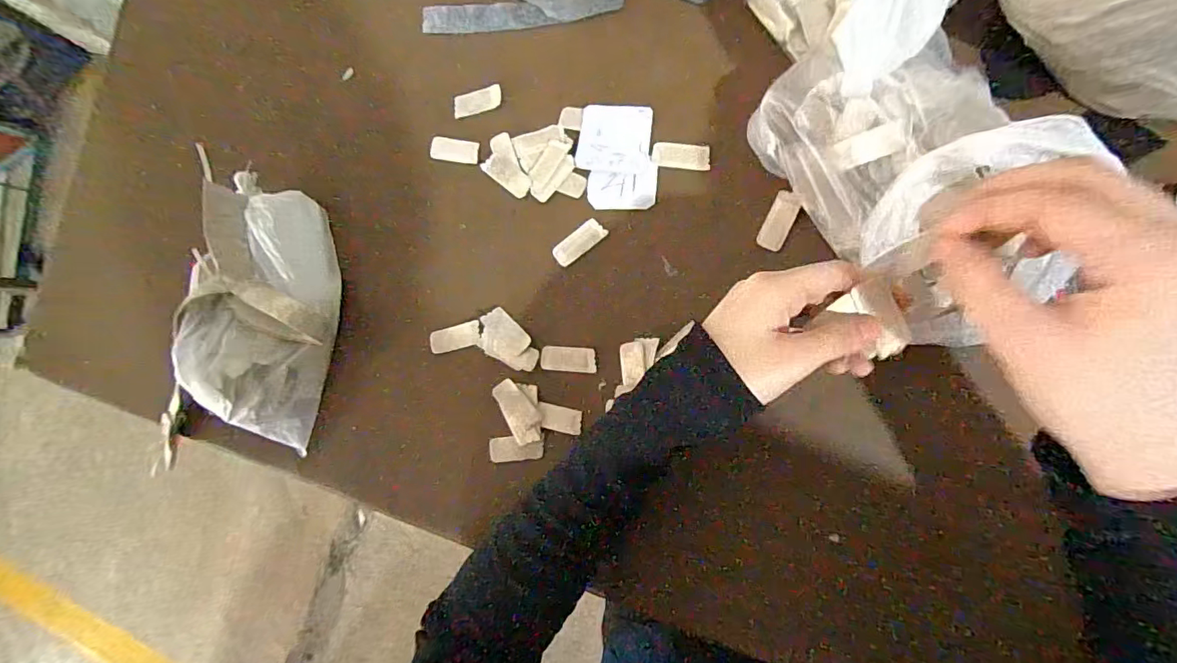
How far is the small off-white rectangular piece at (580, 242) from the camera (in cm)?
37.9
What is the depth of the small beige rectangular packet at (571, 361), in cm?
37.8
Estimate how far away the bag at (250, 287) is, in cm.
40.8
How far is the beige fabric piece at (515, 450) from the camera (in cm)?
37.6
